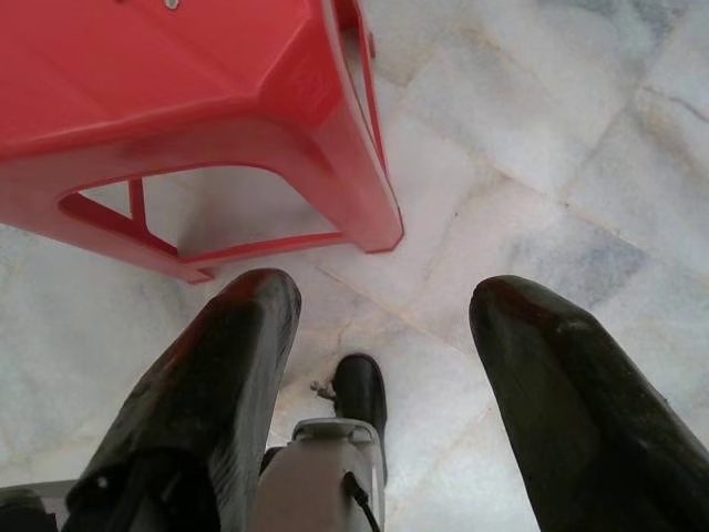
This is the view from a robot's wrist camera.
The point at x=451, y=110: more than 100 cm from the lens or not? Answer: no
